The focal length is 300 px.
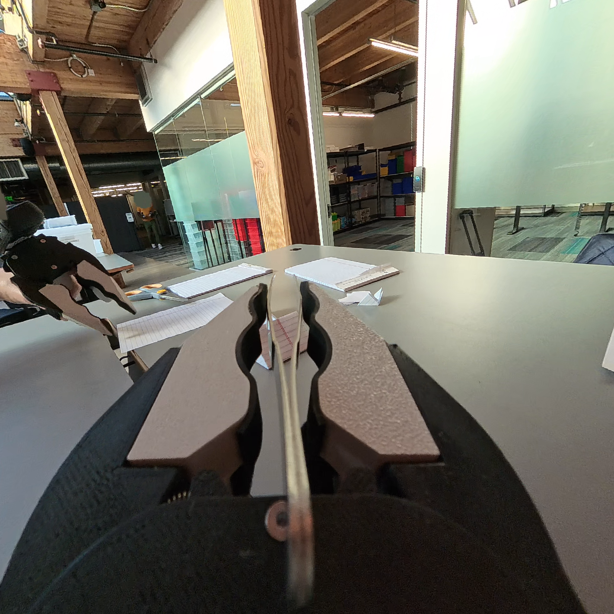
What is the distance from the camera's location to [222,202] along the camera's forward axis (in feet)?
13.462

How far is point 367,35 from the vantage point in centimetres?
480.0

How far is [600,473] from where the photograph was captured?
0.175 metres

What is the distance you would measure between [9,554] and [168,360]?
0.188 metres

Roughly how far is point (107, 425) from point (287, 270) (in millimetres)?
593

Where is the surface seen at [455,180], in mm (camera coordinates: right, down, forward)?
(923, -791, 1975)

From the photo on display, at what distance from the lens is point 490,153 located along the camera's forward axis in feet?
5.913

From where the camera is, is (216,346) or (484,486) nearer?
(484,486)

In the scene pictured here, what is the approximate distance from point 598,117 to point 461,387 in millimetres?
1938

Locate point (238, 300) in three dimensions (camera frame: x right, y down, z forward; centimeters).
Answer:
(-2.8, -0.2, 11.6)

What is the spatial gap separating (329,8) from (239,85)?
459.7 centimetres

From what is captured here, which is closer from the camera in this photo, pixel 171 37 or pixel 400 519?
pixel 400 519

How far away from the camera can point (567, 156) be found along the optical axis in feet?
5.207

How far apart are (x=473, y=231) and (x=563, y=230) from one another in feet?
10.964

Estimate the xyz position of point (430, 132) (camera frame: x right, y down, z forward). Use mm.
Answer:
(745, -1071, 1923)

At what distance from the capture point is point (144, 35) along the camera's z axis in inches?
153.18

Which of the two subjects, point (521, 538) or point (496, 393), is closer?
point (521, 538)

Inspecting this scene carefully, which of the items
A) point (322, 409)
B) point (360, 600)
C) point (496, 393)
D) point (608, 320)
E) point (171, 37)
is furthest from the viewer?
point (171, 37)

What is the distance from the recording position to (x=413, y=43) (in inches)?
189.63

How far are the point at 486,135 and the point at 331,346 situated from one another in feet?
7.187

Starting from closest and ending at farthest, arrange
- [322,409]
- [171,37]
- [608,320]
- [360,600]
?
[360,600] → [322,409] → [608,320] → [171,37]

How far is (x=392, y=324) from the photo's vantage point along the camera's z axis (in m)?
0.373

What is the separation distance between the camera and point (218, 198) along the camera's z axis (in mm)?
4103
